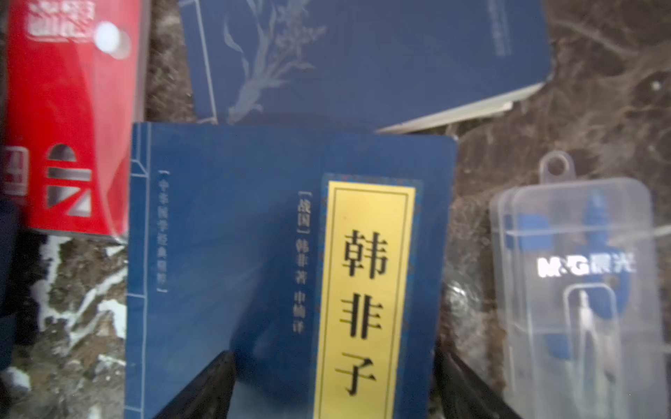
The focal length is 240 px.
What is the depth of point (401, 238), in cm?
7.8
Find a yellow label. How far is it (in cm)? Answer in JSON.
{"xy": [369, 211], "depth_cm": 8.0}
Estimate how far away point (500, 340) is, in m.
0.097
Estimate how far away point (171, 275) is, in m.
0.095
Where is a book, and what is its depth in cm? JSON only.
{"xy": [280, 274], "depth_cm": 8.7}
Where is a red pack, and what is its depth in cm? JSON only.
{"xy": [75, 42], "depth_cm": 11.1}
